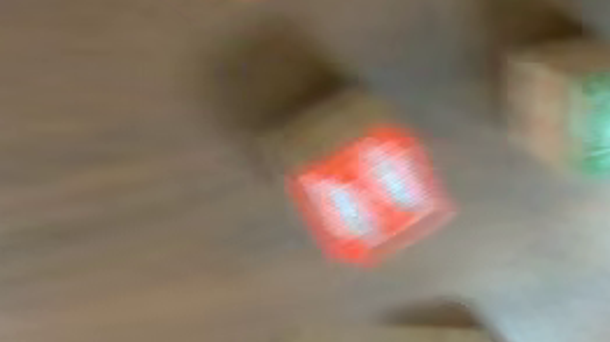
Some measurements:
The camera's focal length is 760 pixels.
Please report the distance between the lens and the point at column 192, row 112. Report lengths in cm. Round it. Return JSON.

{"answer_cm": 20}

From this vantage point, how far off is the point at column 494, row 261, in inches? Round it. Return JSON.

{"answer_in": 10}

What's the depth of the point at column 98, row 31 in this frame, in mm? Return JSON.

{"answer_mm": 190}

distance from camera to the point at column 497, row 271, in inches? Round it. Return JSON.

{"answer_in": 10}

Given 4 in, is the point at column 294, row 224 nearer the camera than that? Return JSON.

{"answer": false}

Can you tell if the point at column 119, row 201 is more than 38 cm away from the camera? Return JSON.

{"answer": false}

